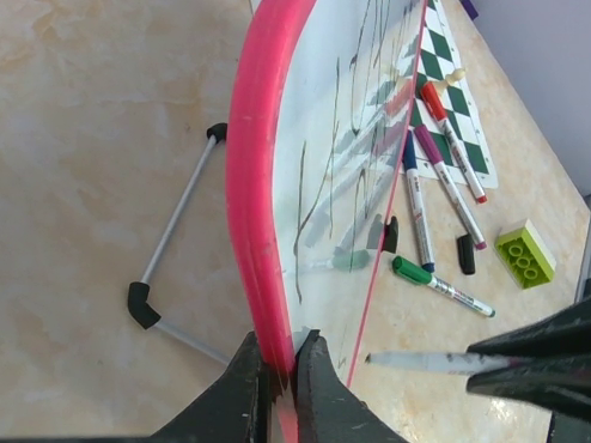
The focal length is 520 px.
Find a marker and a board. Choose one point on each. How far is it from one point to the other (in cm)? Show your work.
Marker: pixel (422, 133), depth ≈ 51.7 cm
Board: pixel (439, 55), depth ≈ 61.2 cm
Offset across the image ≈ 12.9 cm
Depth offset = 61.2 - 51.7 = 9.5 cm
Total distance = √(offset across the image² + depth offset²) = √(12.9² + 9.5²) = 16.0 cm
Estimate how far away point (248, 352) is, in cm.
12.8
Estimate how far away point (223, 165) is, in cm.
34.7
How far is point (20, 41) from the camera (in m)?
0.285
